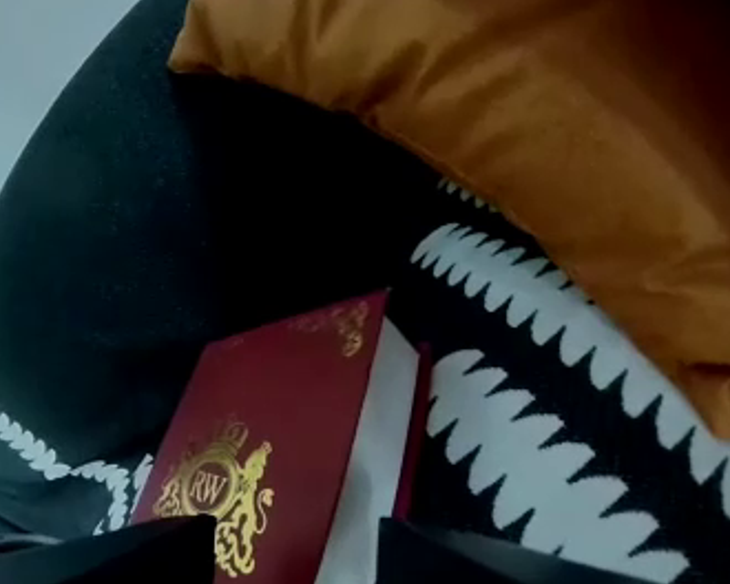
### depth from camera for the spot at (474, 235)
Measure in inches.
Looks like 8.8 in.

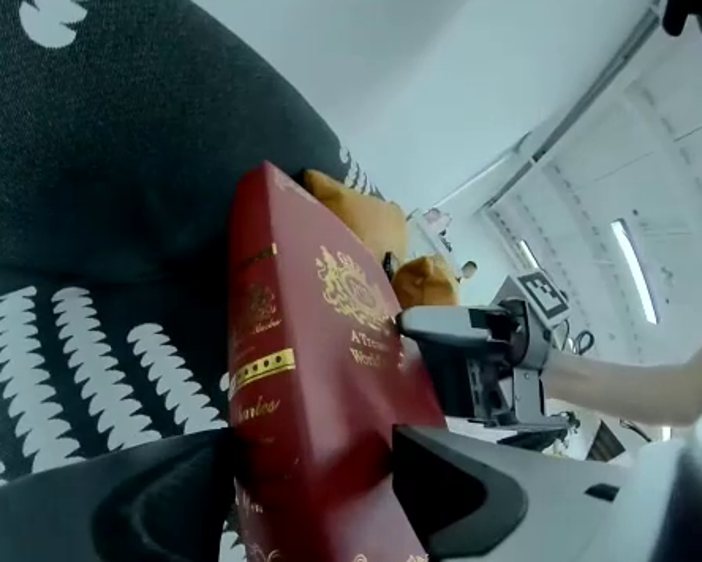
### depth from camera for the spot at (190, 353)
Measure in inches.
Looks like 8.8 in.

